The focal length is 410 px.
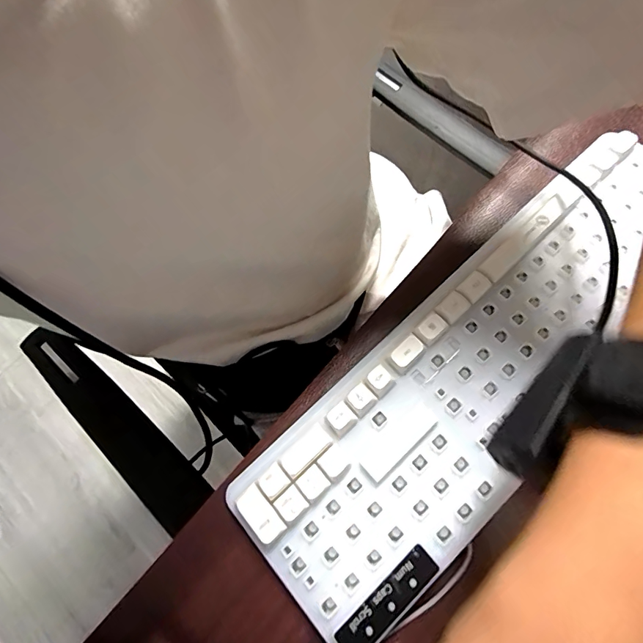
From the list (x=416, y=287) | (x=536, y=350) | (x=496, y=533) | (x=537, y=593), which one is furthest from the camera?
(x=416, y=287)

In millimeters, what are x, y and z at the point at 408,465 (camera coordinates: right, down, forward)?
(59, 96, 275)

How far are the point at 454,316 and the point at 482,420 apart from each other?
0.074 metres

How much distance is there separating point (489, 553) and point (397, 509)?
0.061 m

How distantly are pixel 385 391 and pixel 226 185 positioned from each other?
0.565 feet

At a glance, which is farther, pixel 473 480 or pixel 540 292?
pixel 540 292

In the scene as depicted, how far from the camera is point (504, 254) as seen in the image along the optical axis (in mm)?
302

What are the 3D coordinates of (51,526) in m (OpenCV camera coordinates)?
(-0.636, 0.484, 1.037)

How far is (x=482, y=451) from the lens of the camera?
10.62 inches

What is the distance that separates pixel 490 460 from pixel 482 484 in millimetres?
16

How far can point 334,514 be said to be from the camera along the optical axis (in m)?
0.274

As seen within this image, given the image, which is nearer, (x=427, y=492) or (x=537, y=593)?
(x=537, y=593)

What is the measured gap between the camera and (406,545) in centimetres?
26.1

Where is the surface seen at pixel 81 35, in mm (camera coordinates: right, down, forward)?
(-77, -92, 131)

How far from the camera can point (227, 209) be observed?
0.750 feet

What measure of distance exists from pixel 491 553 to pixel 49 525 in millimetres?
1135

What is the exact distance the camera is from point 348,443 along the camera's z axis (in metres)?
0.283

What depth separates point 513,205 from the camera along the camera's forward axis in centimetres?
33.7

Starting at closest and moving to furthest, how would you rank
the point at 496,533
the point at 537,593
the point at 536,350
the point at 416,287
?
the point at 537,593 → the point at 496,533 → the point at 536,350 → the point at 416,287

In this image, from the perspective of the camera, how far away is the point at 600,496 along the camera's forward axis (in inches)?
4.48

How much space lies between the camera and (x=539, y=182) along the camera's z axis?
342 millimetres

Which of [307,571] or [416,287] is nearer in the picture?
[307,571]

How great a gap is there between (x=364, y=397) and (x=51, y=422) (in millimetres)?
1130
